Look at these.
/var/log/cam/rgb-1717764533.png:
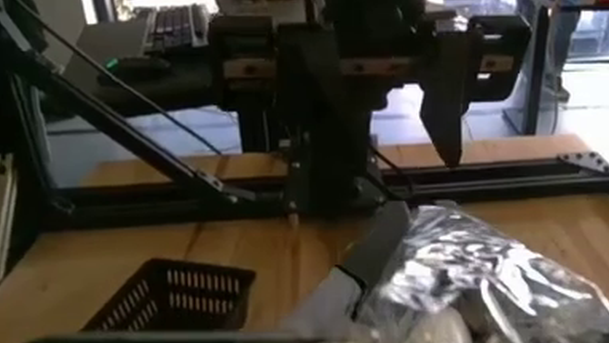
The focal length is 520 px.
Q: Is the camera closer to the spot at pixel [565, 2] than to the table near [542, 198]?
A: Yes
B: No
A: B
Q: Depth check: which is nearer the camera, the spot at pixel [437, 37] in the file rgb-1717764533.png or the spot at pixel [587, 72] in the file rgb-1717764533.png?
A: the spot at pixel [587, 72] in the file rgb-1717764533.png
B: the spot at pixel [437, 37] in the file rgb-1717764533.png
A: B
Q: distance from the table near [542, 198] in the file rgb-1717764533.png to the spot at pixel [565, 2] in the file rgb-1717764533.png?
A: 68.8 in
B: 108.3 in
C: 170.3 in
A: A
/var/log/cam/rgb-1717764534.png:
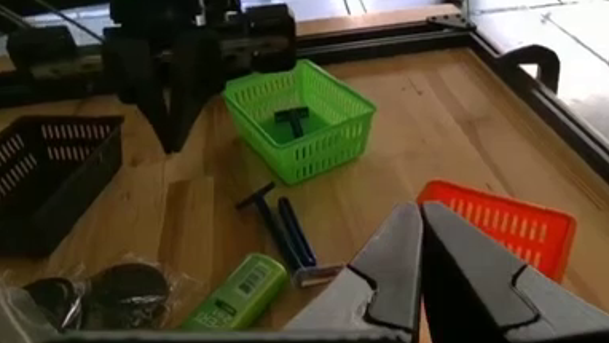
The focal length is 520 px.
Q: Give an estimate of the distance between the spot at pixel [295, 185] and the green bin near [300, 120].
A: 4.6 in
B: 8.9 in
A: A
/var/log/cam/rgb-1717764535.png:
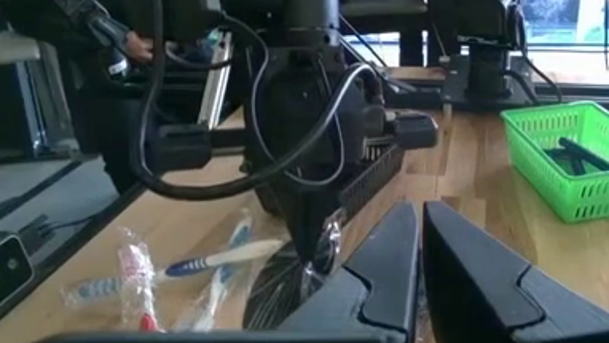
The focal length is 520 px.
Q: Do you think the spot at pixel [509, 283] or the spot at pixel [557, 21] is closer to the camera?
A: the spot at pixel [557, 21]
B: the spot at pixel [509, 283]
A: B
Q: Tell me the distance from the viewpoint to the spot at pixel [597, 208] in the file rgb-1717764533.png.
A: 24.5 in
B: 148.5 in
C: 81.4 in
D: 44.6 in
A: A
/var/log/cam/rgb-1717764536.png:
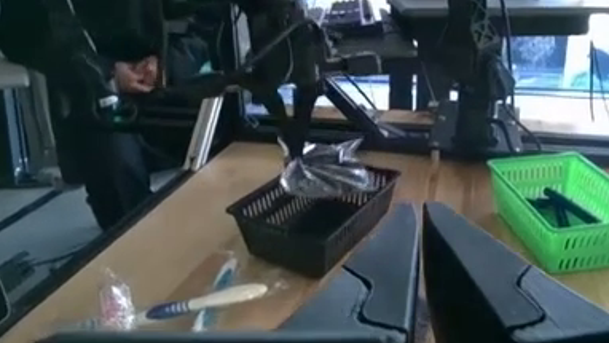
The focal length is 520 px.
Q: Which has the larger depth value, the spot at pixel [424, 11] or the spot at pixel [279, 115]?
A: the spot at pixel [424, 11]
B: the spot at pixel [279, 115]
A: A
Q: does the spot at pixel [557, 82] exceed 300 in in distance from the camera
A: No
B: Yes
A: A
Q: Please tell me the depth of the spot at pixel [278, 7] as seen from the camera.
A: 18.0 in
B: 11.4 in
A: A
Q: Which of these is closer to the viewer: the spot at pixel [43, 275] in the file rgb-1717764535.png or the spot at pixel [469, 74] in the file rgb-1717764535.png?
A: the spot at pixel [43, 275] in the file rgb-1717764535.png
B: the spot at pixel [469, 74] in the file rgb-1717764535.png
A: A
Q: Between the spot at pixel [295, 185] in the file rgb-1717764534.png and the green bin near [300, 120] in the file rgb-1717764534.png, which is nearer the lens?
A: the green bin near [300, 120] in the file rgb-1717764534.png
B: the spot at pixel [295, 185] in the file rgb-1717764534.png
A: B
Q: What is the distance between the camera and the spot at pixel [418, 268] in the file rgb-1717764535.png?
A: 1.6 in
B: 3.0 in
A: B
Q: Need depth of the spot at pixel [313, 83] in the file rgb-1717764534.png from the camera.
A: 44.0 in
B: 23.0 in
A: B
